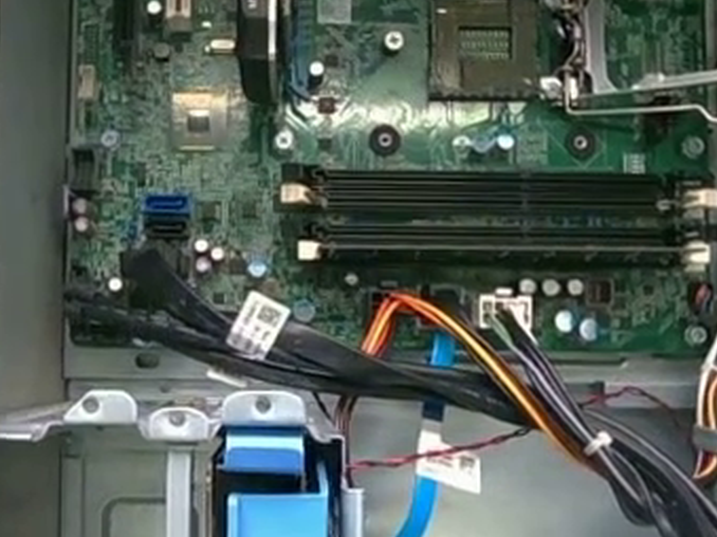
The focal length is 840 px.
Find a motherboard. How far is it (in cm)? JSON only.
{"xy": [345, 87], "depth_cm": 32.2}
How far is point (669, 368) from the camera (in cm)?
32.5
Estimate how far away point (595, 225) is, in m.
0.310
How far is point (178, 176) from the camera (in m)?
0.320
